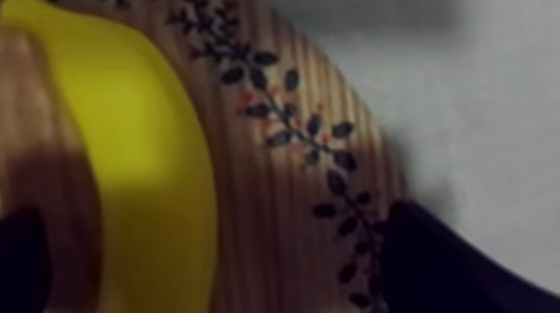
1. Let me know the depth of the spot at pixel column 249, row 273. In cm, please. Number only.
18.2
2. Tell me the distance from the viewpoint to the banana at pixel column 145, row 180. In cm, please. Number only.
14.6
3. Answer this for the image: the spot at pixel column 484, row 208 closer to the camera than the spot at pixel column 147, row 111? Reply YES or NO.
NO
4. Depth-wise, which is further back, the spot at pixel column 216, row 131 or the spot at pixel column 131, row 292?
spot at pixel column 216, row 131
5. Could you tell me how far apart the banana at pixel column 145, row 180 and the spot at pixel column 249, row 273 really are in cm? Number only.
5.4
